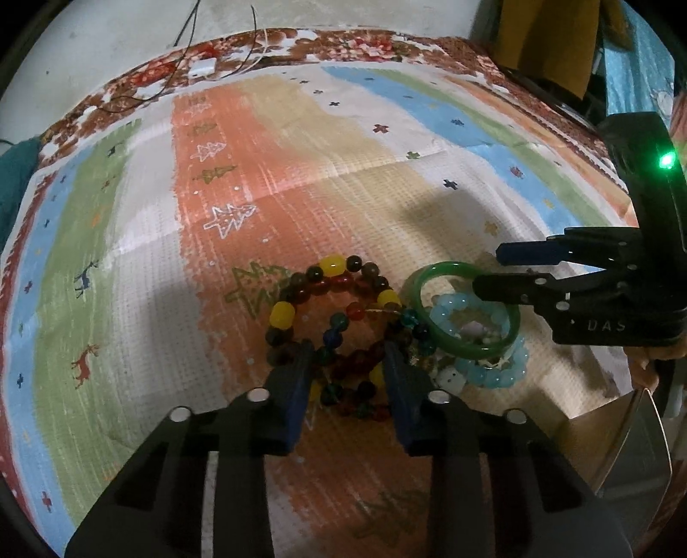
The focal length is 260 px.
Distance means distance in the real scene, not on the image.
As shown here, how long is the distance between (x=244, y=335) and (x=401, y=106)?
37.9 centimetres

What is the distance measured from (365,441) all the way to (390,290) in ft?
0.263

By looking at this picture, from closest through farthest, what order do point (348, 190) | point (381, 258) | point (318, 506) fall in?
1. point (318, 506)
2. point (381, 258)
3. point (348, 190)

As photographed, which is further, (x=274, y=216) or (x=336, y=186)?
(x=336, y=186)

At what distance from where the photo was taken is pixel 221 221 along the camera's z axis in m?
0.177

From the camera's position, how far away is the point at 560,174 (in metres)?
0.308

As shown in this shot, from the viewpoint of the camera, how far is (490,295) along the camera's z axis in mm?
146

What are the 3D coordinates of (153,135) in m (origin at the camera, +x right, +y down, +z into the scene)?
(-0.275, -0.210, 0.253)

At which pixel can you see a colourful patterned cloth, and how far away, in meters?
(301, 180), 0.208 meters

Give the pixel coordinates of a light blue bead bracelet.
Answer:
[494, 369]

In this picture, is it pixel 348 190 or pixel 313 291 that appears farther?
pixel 348 190

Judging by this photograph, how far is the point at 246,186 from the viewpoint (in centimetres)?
19.9

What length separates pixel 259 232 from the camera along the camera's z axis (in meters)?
0.174

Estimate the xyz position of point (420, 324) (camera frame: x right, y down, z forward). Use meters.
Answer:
(0.037, 0.021, 0.129)

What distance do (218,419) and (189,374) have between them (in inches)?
2.75

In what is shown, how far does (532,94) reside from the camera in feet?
2.126

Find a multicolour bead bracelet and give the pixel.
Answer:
(331, 296)

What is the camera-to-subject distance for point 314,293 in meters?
0.148

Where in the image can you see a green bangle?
(466,316)

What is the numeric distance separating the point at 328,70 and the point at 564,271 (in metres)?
0.557

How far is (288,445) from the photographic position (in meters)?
0.063
